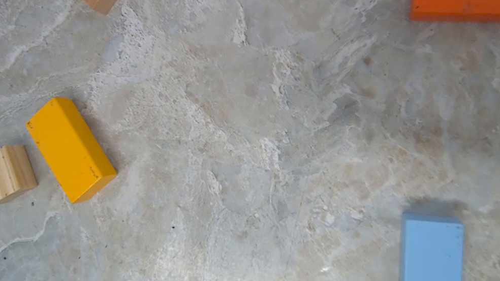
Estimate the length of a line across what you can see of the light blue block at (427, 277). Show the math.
Actual size ~ 3.2 cm
Opposite edges: (400, 276), (462, 279)
Size in the image = sqrt((462 - 400)**2 + (279 - 276)**2) = 62 px
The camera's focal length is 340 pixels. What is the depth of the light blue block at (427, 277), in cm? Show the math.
Distance from the camera = focal length * actual size / size in the image = 340 * 3.2 / 62 = 17.5 cm
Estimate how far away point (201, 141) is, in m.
0.222
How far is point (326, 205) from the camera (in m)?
0.208
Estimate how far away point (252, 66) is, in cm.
21.6
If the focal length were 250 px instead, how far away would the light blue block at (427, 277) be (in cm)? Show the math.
Distance from the camera = focal length * actual size / size in the image = 250 * 3.2 / 62 = 12.9 cm
